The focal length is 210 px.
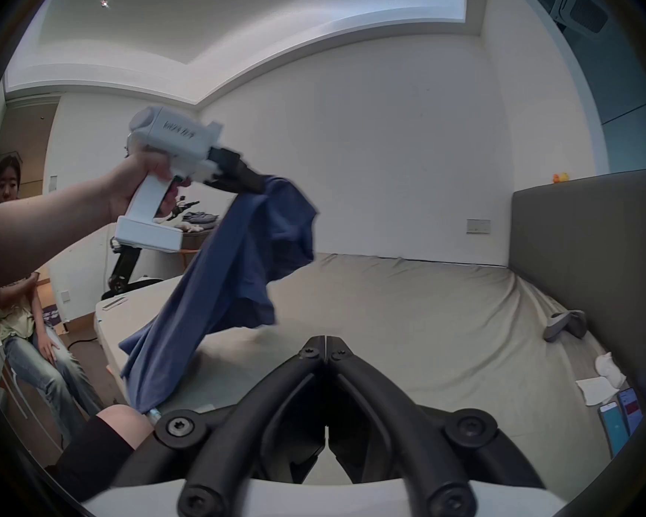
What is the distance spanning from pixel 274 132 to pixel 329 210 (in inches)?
35.68

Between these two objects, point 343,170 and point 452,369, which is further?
point 343,170

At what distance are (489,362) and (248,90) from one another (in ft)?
8.87

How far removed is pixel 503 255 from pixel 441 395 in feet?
4.24

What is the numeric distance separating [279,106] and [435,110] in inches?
52.37

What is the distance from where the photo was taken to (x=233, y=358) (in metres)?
0.47

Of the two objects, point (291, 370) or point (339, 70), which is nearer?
point (291, 370)

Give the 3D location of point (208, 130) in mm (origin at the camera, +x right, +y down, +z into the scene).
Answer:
(-159, -174, 227)

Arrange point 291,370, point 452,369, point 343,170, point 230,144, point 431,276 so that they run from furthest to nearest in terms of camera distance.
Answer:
point 230,144 > point 343,170 > point 431,276 > point 452,369 > point 291,370

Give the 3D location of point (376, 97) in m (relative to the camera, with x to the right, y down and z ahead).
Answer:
(0.391, -1.185, 1.232)

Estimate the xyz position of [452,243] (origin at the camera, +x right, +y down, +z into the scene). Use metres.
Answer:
(0.873, -0.091, 1.254)

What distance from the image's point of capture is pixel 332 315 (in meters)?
0.70

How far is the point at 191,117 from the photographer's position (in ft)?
6.62

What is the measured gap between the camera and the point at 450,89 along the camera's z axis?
98.3 cm

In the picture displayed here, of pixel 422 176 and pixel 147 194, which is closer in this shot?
pixel 147 194

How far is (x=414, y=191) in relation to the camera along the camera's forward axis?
1.30m

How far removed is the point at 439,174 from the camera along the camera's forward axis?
119.7 cm

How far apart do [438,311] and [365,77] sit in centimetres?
168.4

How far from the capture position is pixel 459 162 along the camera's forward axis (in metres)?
1.11

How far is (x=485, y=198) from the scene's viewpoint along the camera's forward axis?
1086 millimetres

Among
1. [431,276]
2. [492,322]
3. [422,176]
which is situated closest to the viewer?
[492,322]

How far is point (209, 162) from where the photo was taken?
241 mm

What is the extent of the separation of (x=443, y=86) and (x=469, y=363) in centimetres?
166.5
